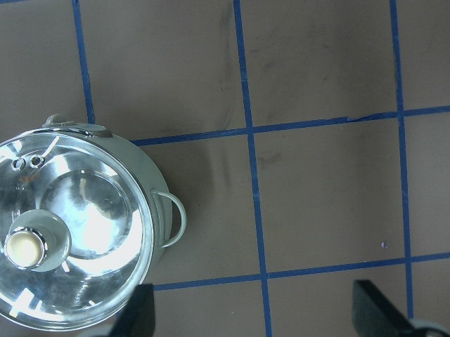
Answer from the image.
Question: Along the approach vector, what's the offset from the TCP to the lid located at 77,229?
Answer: 26.4 centimeters.

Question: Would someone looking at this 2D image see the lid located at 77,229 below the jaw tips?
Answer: No.

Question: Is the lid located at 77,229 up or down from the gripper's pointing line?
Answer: It's down in the gripper's frame.

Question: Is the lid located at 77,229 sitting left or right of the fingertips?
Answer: Hmm, left.

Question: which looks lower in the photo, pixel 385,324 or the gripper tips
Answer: In the photo, pixel 385,324 appears lower than the gripper tips.

